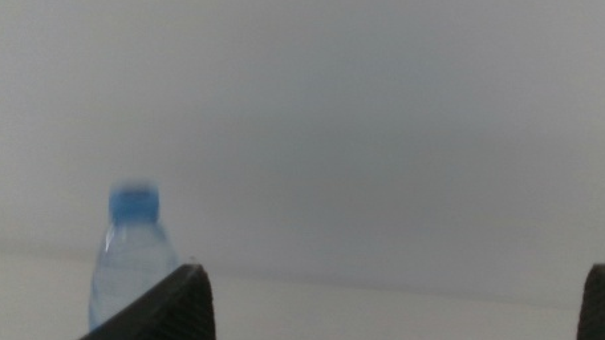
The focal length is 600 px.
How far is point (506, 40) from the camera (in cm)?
58.7
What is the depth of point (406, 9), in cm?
59.1
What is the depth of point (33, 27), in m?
0.646
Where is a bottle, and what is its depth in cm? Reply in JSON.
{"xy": [137, 255], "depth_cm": 40.5}
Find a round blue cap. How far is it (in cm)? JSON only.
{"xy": [134, 197], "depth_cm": 40.6}
